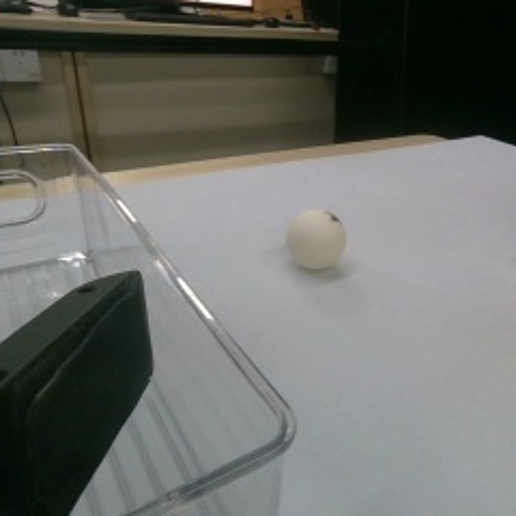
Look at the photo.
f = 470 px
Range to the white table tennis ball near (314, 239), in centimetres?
It's roughly 29.3 cm from the lens.
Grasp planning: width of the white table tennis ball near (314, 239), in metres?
0.037 m, roughly.
